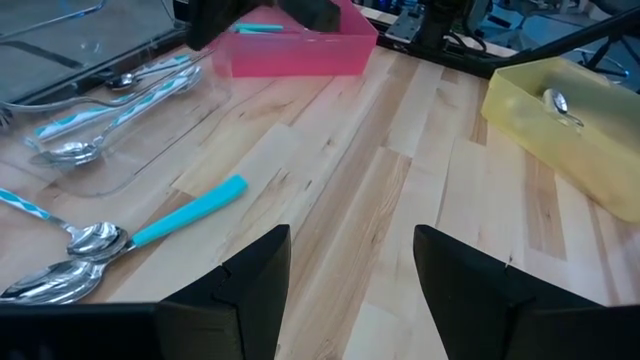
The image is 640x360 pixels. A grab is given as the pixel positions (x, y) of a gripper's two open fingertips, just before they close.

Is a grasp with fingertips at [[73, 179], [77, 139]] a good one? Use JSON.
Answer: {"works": true}

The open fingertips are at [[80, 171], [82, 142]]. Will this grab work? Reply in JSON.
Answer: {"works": true}

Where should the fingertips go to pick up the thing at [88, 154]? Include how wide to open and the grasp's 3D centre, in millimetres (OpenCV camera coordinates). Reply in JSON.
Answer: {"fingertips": [[68, 179], [75, 140]], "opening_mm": 58, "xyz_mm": [-251, -24, 321]}

